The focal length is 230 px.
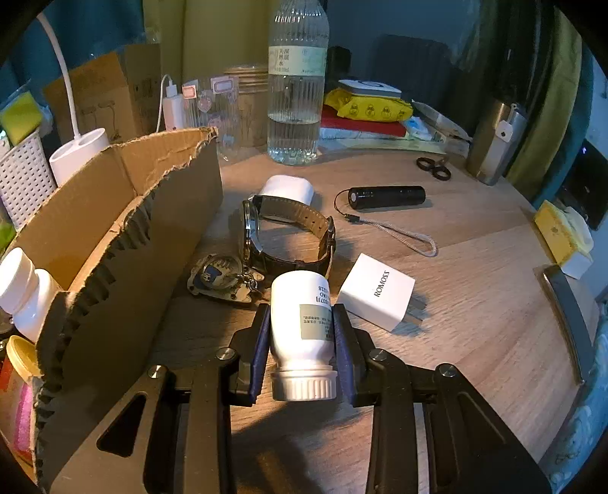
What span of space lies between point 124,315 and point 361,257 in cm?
13.8

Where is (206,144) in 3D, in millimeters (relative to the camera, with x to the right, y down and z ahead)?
(-64, -70, 138)

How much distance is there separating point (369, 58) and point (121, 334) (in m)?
0.629

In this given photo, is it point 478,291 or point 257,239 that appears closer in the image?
point 257,239

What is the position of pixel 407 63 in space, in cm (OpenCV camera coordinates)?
(28.3, -48.9, 42.6)

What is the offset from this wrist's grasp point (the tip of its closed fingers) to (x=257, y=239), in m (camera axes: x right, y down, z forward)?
(-0.027, -0.042, 0.007)

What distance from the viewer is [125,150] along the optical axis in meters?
0.162

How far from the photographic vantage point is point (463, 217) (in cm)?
22.7

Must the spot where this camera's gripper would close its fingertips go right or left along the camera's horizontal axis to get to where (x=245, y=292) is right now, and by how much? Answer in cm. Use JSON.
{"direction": "left", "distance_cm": 3.5}

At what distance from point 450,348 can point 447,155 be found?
37.3 centimetres

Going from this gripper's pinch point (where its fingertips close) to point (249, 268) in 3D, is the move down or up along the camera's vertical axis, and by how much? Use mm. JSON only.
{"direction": "up", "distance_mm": 24}

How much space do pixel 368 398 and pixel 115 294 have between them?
10.4 cm

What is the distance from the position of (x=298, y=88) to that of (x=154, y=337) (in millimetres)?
245

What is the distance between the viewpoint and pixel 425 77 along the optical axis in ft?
1.553

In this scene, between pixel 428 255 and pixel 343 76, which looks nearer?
pixel 428 255

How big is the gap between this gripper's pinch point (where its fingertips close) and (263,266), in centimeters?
3.7

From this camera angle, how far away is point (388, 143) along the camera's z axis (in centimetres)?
33.1

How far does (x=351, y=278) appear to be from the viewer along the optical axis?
136 millimetres

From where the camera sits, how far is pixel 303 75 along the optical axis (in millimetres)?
181

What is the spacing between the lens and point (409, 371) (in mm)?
63

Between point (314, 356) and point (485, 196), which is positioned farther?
point (485, 196)

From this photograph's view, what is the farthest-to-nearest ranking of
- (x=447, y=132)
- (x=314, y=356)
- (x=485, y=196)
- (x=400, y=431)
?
(x=447, y=132), (x=485, y=196), (x=314, y=356), (x=400, y=431)

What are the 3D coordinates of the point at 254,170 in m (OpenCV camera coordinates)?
(-0.053, -0.088, 0.251)

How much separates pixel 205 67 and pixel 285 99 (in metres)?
0.209

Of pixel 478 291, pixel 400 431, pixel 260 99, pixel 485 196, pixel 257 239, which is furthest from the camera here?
pixel 485 196

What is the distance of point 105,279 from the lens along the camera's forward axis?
0.219ft

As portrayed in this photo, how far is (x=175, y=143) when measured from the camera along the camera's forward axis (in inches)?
6.37
